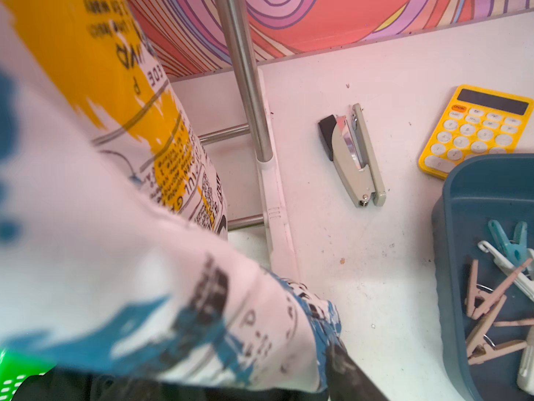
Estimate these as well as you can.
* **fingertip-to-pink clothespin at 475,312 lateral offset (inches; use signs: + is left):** -9.6
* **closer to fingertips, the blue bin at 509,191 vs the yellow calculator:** blue bin
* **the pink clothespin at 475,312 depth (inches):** 10.1
